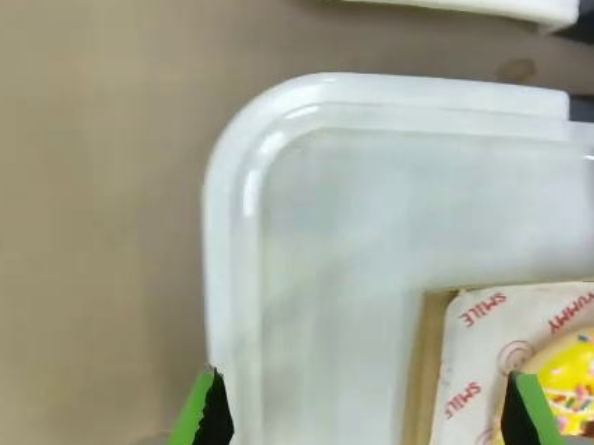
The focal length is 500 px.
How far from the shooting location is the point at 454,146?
18.1 cm

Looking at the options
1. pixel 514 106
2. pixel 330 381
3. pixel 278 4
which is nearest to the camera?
pixel 514 106

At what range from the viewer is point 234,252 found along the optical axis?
0.174 m

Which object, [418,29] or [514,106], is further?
[418,29]

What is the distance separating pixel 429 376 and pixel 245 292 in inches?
3.38

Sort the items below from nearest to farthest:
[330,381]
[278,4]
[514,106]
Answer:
[514,106], [278,4], [330,381]

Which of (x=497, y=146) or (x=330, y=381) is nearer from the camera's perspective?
(x=497, y=146)

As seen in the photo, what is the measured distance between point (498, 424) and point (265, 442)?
10.6 centimetres

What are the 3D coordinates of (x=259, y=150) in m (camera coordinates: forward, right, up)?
(0.168, -0.013, 0.024)

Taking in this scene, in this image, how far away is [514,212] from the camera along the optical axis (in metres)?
0.187

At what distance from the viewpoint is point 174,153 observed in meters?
0.193

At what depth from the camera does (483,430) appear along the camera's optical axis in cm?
20.7

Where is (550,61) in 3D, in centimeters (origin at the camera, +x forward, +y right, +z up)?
(18.3, 10.3, 6.8)

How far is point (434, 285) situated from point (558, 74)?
103 mm

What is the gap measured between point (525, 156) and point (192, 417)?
0.497ft

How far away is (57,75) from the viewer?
18.8 centimetres

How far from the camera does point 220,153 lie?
16.6 cm

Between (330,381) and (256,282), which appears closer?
(256,282)

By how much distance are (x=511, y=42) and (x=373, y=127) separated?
0.074 metres

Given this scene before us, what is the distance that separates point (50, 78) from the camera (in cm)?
18.8

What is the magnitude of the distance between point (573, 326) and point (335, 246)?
0.368ft

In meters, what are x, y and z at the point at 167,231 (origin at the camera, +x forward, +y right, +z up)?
(0.198, -0.052, -0.003)

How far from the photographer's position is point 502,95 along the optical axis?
0.160 m
